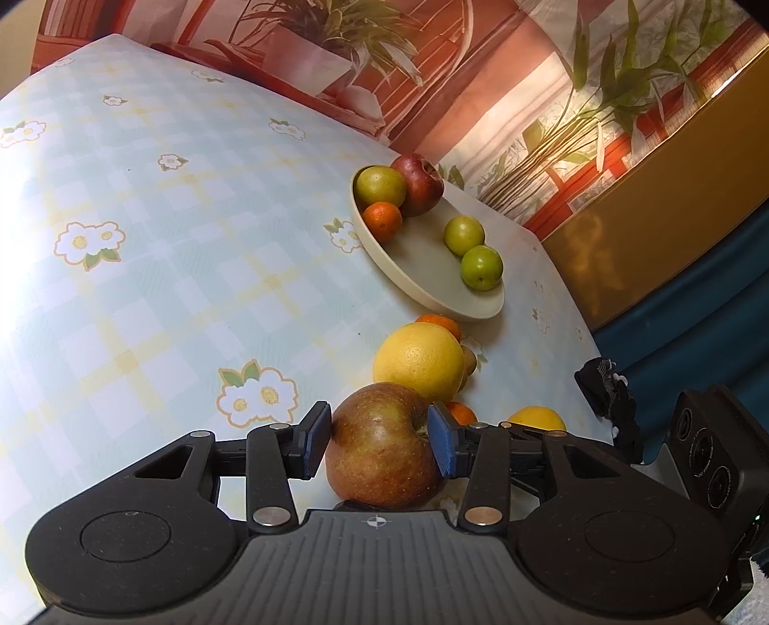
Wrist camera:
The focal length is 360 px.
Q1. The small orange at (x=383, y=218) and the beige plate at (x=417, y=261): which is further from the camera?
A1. The beige plate

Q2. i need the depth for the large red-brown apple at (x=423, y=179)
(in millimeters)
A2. 330 millimeters

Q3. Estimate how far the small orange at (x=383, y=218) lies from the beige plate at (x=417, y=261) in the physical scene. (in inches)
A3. 2.6 inches

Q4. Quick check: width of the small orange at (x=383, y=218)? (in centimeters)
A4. 3.1 centimeters

